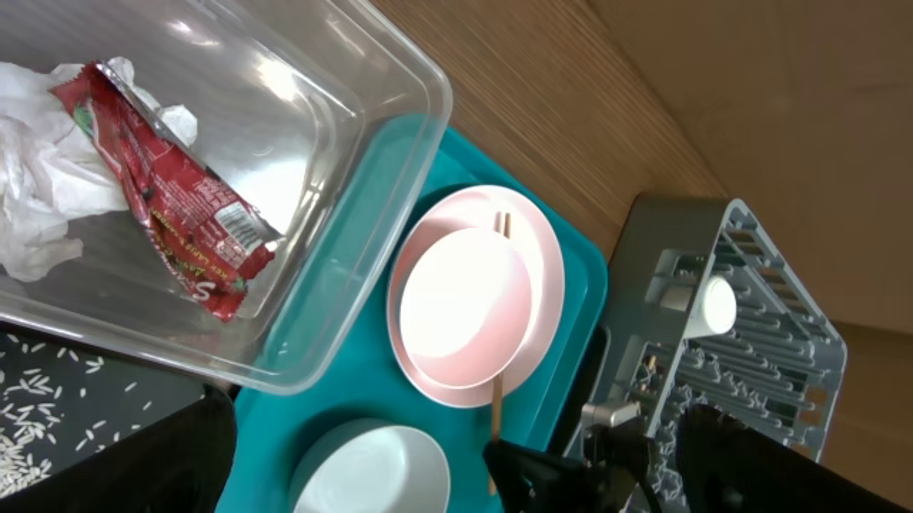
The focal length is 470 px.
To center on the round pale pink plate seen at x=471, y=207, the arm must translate right.
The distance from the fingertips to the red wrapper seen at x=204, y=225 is twenty-two centimetres.
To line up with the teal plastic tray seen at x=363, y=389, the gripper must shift left.
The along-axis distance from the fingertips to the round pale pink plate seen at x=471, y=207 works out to twenty-nine centimetres.
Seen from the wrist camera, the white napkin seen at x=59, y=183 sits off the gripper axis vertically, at one centimetre up.
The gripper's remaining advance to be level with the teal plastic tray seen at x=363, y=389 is twenty centimetres.
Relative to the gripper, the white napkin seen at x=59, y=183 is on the left.
